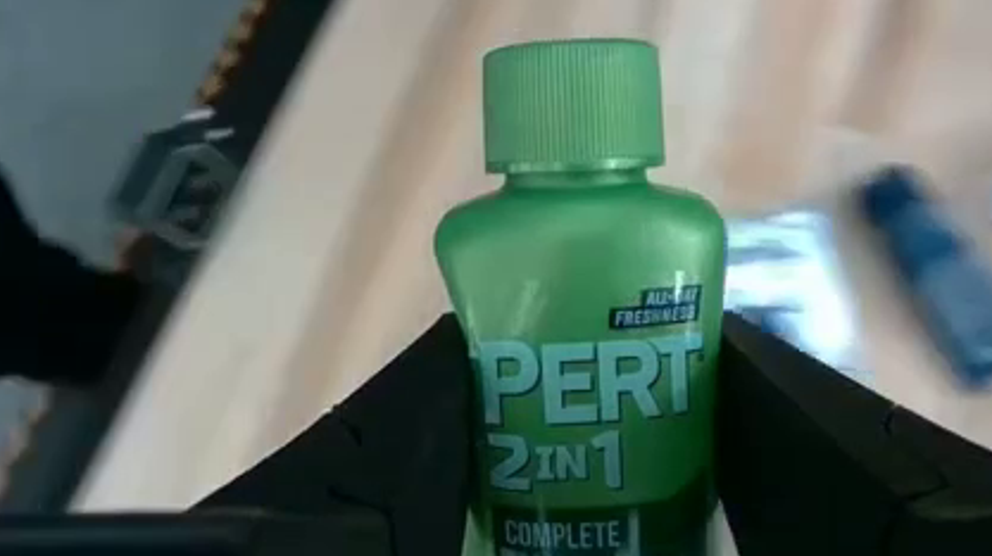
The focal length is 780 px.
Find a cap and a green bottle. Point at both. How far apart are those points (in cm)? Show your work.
Cap: at (572, 89), depth: about 9.0 cm
Green bottle: at (576, 253), depth: about 8.8 cm
Offset across the image: about 1.9 cm
Depth offset = 9.0 - 8.8 = 0.2 cm
Straight-line distance = sqrt(offset across the image^2 + depth offset^2) = sqrt(1.9^2 + 0.2^2) = 1.9 cm
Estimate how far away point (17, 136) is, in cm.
154.1
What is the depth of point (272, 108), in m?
0.437
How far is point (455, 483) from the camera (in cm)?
8.5
